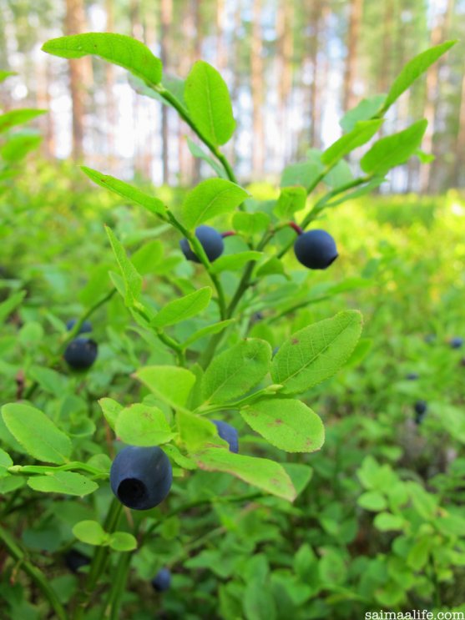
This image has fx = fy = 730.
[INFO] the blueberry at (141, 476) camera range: 9.0 cm
